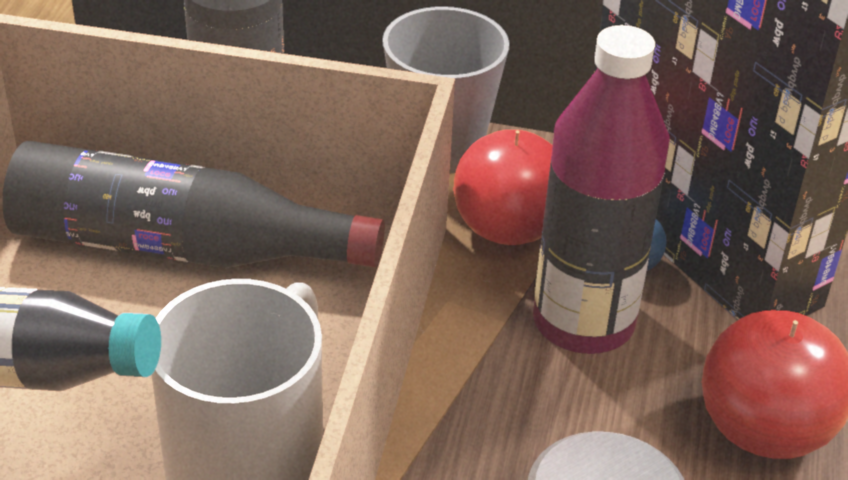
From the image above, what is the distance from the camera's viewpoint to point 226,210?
2.849 ft

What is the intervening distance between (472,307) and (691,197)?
151 millimetres

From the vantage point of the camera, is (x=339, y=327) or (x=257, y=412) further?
(x=339, y=327)

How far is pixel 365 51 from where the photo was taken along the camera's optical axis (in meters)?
1.345

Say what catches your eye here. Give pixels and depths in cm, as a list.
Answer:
- mug (237, 361): 77.8 cm

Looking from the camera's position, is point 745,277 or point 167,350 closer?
point 167,350

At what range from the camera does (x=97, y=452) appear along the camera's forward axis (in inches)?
31.27

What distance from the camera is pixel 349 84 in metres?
0.876

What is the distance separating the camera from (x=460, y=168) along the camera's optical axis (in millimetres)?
916

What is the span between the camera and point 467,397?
33.12 inches

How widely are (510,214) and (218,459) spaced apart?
273 millimetres

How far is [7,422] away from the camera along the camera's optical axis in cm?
80.8

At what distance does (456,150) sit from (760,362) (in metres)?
0.286

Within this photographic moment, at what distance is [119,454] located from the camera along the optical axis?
0.794m

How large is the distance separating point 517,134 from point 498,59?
0.067 meters

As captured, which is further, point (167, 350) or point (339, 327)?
point (339, 327)

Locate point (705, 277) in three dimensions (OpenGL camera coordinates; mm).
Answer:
(177, -24, -909)

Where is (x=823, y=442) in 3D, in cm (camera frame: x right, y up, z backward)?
(21.7, -11.0, -78.5)
